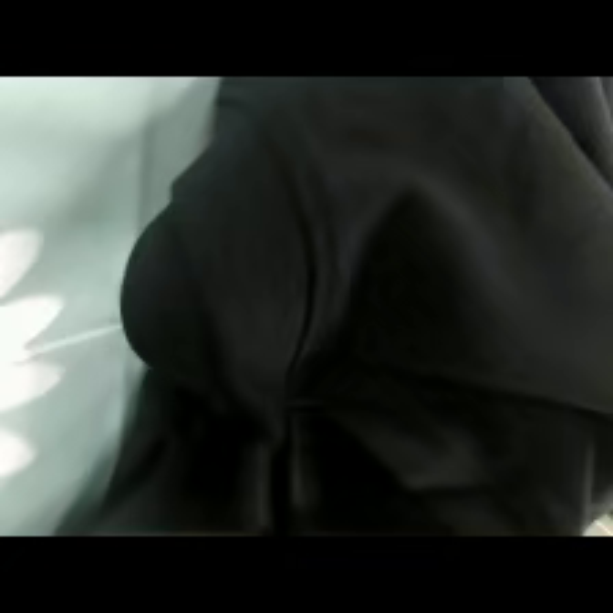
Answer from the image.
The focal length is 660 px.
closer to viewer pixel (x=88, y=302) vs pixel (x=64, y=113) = pixel (x=64, y=113)
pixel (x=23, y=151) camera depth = 15.0 centimetres
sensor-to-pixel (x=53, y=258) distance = 16.7 centimetres
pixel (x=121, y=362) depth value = 19.9 centimetres
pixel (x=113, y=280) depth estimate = 18.4 centimetres
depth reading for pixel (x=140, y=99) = 16.6 centimetres
